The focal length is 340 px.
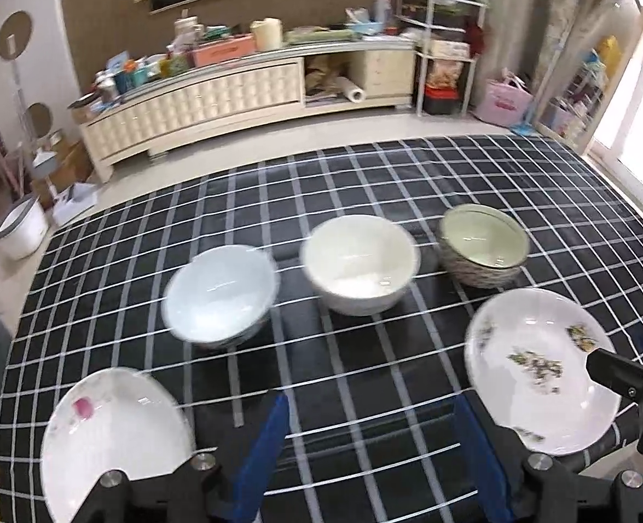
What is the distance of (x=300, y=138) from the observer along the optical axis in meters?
1.452

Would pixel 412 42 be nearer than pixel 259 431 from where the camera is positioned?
No

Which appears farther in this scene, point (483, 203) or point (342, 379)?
point (483, 203)

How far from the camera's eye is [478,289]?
330 millimetres

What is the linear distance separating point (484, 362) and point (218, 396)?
9.50 inches

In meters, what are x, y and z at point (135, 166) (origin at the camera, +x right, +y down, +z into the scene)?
(-0.965, -0.511, 1.492)

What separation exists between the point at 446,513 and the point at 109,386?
309 millimetres

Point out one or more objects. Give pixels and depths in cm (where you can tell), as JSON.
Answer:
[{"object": "white basin", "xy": [23, 223]}, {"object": "pink-spotted plate", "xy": [113, 449], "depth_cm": 22.1}, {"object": "green-lined patterned bowl", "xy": [484, 252], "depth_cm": 35.5}, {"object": "black checked tablecloth", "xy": [365, 394], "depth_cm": 26.6}, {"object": "long cream sideboard", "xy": [233, 97], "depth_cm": 139.0}, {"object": "flower-print plate", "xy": [540, 372], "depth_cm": 25.2}]

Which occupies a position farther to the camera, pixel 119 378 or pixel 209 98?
pixel 209 98

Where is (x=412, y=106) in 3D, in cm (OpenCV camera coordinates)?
(45.7, -85.4, 163.7)

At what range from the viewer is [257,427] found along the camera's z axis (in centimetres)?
8.6

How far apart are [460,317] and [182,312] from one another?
0.269 metres

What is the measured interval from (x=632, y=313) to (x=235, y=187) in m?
0.584

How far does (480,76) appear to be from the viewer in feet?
4.798

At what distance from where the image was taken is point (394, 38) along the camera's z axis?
1377 millimetres

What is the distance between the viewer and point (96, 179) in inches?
58.36

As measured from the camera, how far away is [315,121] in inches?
61.96

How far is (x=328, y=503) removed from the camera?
0.206 m
